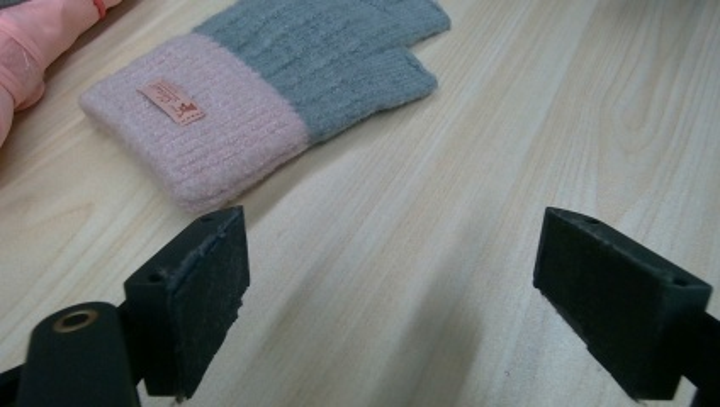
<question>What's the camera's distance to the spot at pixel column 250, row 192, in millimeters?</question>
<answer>140</answer>
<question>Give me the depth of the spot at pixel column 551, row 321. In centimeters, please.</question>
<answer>12.2</answer>
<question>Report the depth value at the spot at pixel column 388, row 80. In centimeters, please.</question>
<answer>15.5</answer>
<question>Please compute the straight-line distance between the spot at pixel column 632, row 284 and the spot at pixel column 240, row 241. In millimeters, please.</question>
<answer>83</answer>
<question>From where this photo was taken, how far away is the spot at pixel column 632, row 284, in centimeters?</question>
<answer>6.6</answer>
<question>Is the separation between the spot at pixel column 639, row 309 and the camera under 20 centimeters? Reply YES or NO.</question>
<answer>YES</answer>
